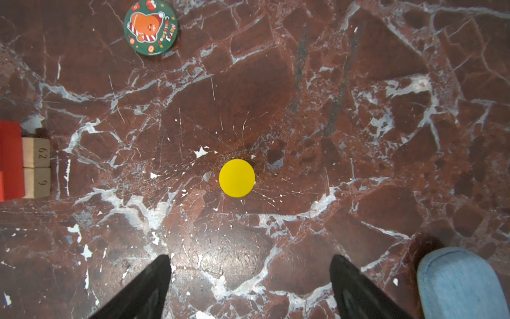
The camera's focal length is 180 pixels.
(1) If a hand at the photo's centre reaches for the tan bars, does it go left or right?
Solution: left
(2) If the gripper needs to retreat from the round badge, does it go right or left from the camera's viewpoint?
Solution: right
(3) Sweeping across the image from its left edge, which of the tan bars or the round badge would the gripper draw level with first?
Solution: the tan bars
